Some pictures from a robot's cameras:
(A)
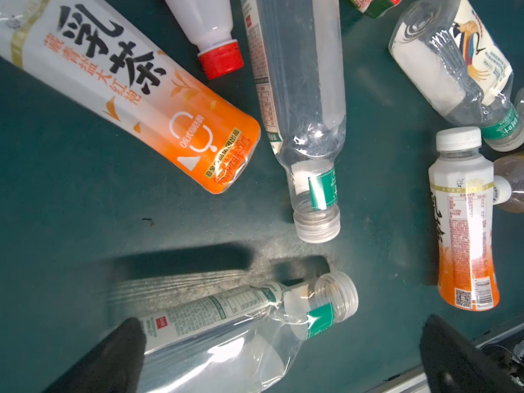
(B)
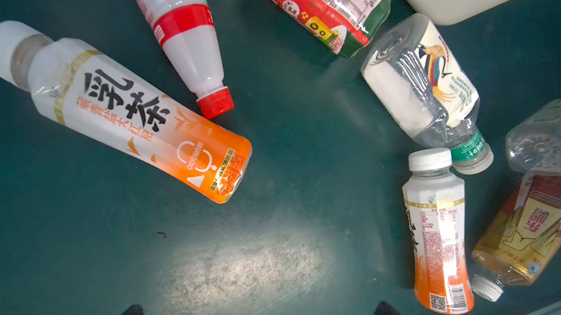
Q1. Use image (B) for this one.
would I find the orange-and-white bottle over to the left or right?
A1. Right.

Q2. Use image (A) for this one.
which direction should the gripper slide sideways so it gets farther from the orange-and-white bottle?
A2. Right.

